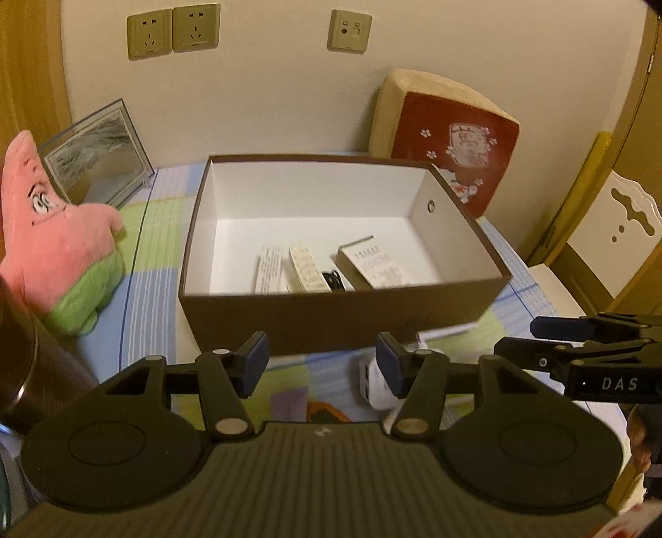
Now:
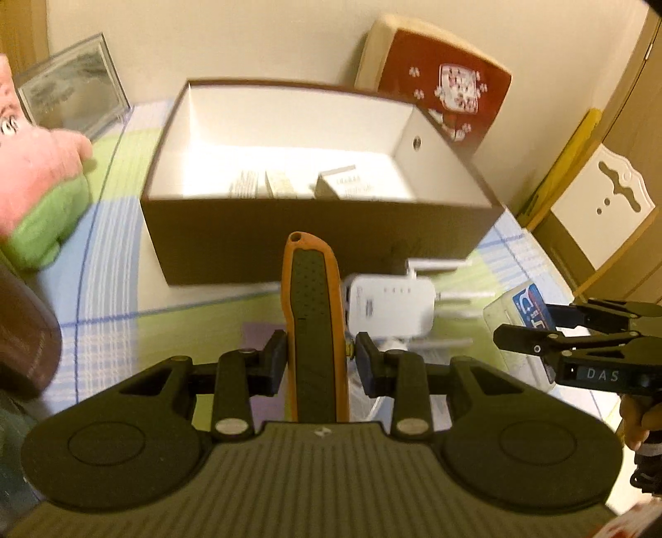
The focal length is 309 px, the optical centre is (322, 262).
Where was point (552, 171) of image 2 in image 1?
[567, 201]
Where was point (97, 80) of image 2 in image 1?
[121, 147]
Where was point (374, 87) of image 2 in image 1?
[388, 152]
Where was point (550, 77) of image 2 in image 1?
[559, 109]
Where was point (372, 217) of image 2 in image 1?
[387, 301]
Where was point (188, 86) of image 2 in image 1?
[211, 162]
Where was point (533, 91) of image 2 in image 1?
[543, 125]
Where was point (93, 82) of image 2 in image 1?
[116, 149]
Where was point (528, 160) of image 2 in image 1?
[543, 194]
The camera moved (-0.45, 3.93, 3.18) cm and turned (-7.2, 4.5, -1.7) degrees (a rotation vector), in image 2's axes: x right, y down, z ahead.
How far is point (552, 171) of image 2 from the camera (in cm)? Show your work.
In image 1: (567, 201)
Lens distortion: too large to triangulate
Depth ≈ 125.2 cm
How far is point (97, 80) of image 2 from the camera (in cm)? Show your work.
In image 1: (121, 147)
Lens distortion: too large to triangulate
Depth ≈ 35.1 cm
